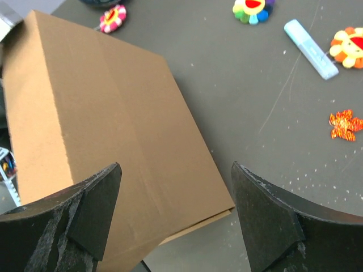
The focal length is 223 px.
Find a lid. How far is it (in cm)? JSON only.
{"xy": [113, 136], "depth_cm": 20.8}
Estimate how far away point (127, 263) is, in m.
0.166
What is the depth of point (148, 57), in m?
0.319
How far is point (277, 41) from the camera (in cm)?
38.4
